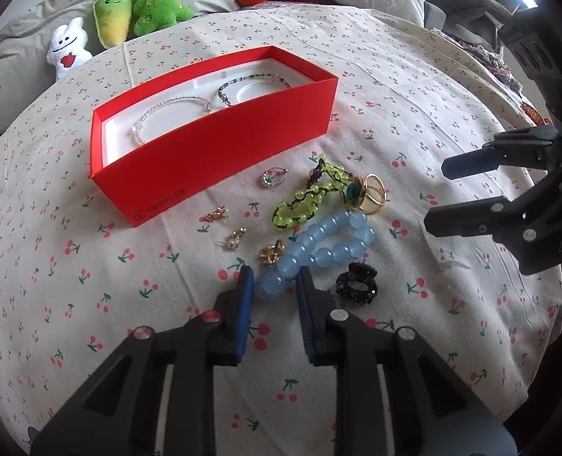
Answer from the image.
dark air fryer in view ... nope
box pixel ... (224,147)
